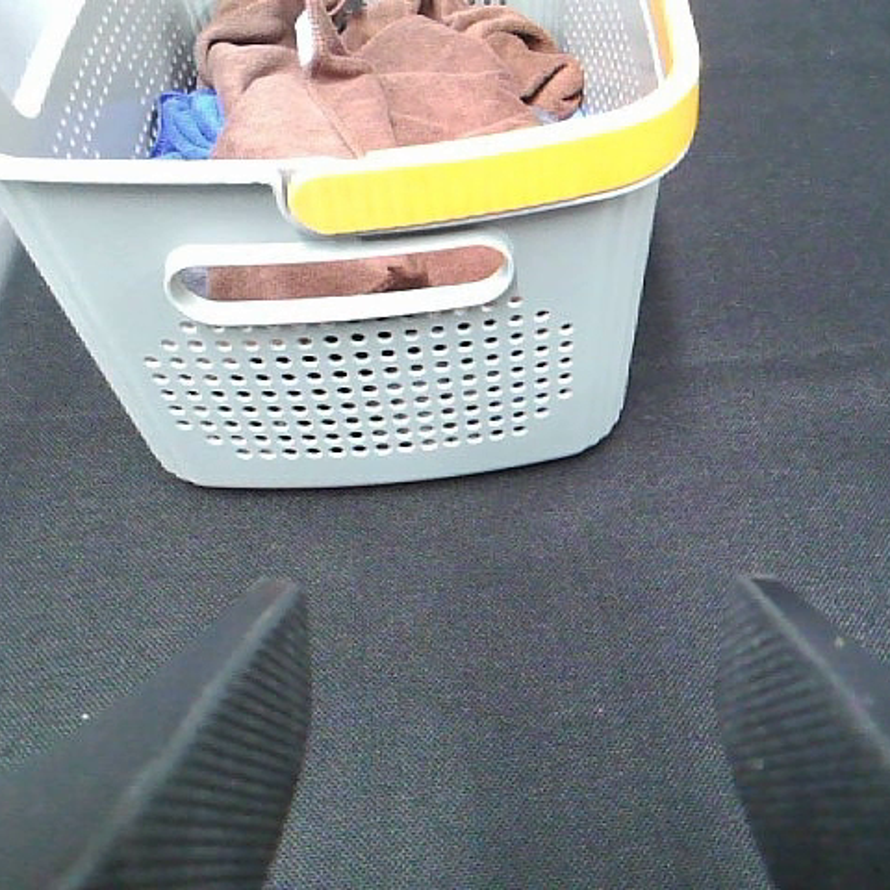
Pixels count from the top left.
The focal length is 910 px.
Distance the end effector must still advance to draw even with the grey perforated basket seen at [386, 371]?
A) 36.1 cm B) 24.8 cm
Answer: B
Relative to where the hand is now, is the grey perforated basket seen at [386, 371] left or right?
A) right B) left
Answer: B
